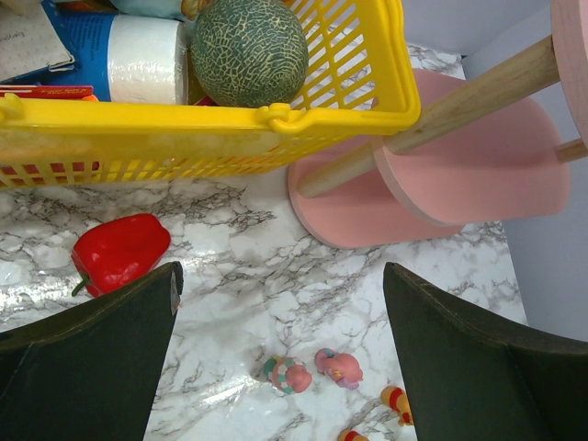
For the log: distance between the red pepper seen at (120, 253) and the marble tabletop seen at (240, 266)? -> 15.7 cm
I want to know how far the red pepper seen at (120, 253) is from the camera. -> 33.2 cm
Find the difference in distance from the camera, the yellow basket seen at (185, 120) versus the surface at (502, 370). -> 14.6 cm
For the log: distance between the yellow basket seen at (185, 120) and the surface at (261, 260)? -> 28.6 cm
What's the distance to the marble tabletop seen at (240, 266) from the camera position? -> 45.7 cm
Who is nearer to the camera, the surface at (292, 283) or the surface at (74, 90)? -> the surface at (74, 90)
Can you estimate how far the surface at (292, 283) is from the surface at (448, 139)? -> 26.4 cm
